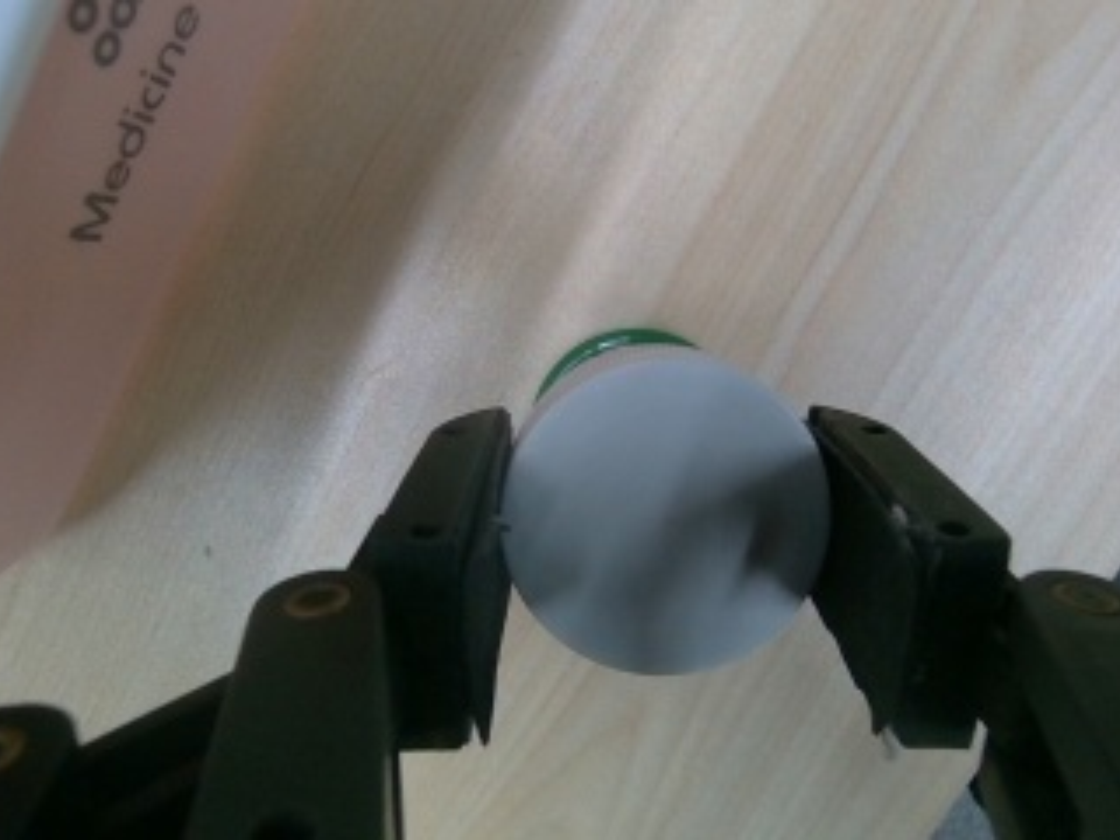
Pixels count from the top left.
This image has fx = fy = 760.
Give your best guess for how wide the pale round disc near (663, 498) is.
37 millimetres
